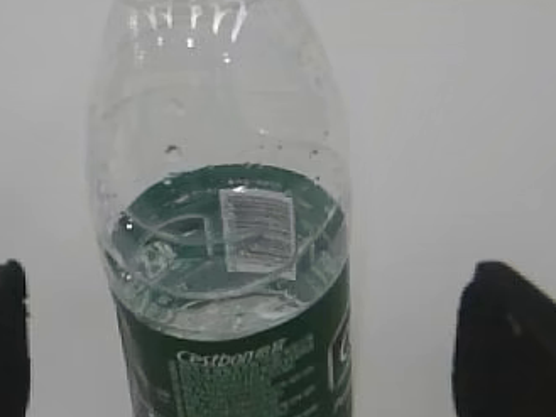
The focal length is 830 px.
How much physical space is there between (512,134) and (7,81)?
0.798 ft

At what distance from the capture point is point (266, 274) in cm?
18.1

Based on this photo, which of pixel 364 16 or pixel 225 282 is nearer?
pixel 225 282

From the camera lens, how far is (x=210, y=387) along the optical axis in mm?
189

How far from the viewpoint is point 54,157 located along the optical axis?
36.0cm

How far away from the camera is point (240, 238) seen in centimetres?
18.0

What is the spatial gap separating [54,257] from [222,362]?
14.9cm

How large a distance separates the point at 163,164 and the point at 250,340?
4.2cm

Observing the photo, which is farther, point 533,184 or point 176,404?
point 533,184

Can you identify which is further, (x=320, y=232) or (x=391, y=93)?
(x=391, y=93)

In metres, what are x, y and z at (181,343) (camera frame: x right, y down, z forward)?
(-0.021, 0.029, 0.181)

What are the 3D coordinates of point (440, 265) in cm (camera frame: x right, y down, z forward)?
(5.8, 2.0, 30.4)

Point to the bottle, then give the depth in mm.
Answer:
(228, 235), 179 mm

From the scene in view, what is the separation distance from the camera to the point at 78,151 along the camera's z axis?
0.363m

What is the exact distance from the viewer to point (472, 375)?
116 mm

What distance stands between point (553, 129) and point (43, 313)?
22.4cm

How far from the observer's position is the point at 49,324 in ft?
0.948

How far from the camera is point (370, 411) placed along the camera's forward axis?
260mm
